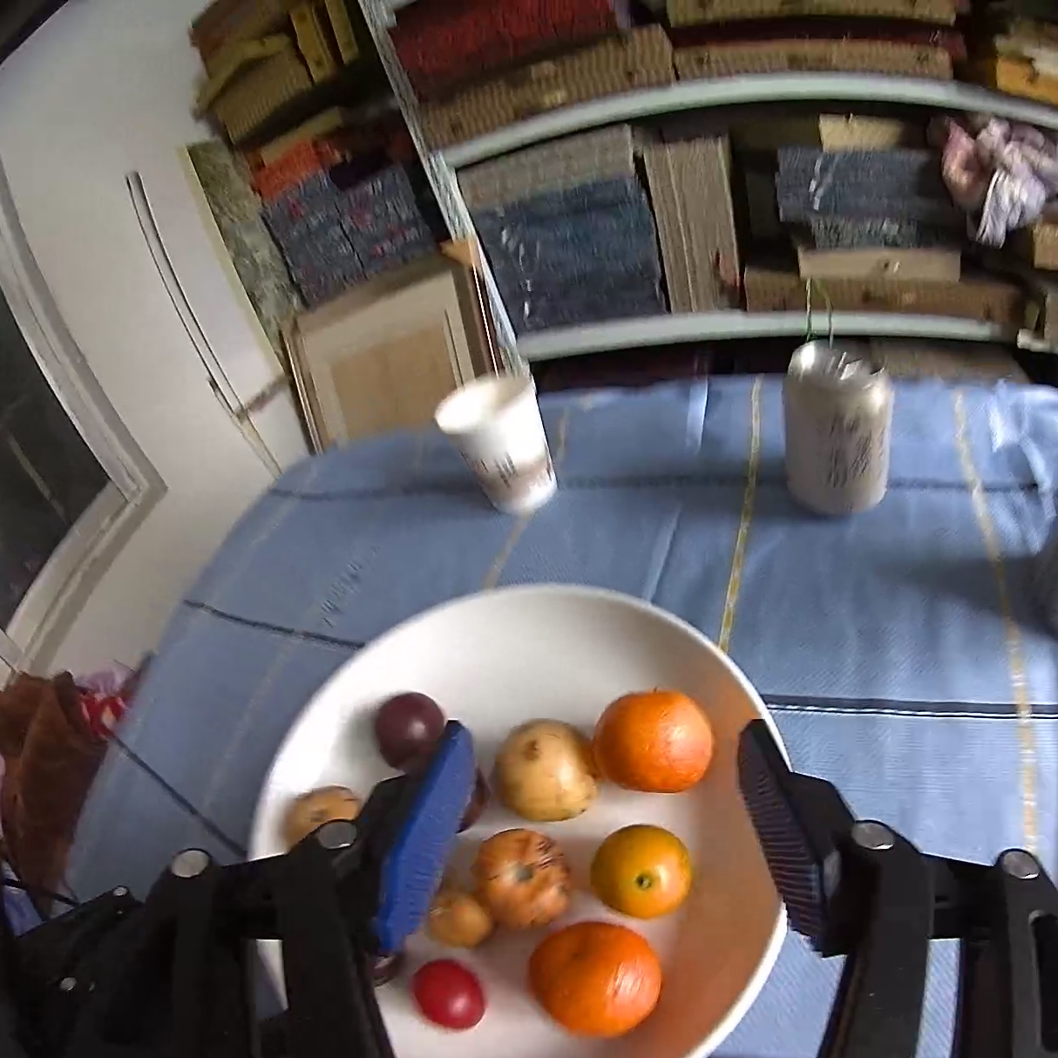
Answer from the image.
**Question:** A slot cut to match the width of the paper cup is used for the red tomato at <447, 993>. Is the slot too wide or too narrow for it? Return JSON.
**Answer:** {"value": "too wide"}

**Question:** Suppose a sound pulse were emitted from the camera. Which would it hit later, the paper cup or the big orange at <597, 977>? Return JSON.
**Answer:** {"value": "the paper cup"}

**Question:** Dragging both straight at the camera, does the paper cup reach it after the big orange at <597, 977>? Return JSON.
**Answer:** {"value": "yes"}

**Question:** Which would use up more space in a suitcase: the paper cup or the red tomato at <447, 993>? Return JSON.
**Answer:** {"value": "the paper cup"}

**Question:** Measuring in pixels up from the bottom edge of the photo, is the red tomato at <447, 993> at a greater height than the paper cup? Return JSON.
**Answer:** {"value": "no"}

